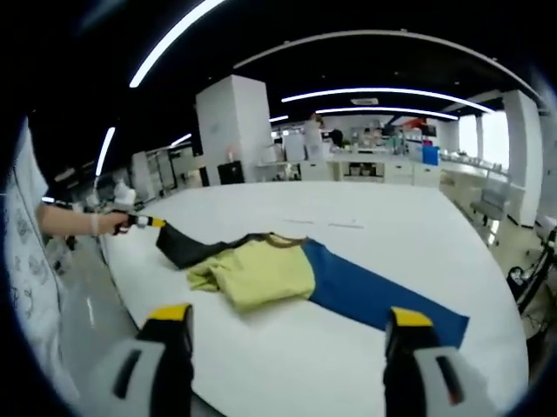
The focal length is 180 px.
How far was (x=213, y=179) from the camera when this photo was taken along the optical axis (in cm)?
334.2

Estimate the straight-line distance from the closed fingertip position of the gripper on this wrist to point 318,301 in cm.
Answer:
20.6

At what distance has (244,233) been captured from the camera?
0.618 meters

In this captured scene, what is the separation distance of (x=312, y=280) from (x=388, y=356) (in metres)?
0.290

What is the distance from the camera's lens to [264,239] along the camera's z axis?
21.54 inches

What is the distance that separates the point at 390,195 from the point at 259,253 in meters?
0.641

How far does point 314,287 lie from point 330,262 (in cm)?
8.5

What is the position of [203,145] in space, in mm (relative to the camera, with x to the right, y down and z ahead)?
(-1674, -1574, 3157)

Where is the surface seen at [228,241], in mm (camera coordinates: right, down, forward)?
(-191, 61, 578)

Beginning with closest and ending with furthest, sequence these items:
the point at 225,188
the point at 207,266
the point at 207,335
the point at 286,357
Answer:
the point at 286,357
the point at 207,335
the point at 207,266
the point at 225,188

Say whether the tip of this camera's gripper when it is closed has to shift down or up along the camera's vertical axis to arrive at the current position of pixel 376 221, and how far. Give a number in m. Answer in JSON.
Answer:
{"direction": "up", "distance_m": 0.060}

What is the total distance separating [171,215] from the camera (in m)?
0.981

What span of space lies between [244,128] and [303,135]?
1136mm

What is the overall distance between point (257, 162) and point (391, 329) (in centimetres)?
339.4

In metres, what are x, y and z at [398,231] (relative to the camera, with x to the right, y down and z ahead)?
(0.331, 0.024, 0.469)

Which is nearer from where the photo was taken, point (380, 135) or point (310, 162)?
point (310, 162)

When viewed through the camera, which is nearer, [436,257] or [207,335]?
[207,335]

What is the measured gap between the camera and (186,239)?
20.13 inches

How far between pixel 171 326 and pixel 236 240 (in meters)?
0.484

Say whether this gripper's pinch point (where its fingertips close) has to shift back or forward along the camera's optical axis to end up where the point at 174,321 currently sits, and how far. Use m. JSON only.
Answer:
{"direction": "back", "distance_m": 0.053}

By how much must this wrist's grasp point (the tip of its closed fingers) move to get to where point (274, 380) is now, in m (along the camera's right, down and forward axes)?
(-0.028, 0.163, 0.056)

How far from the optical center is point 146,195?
4430 mm

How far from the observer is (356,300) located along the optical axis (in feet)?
0.963

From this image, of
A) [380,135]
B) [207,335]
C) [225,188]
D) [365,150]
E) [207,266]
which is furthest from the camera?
[380,135]

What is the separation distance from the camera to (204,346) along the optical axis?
0.786ft

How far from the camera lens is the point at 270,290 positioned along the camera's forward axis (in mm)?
310
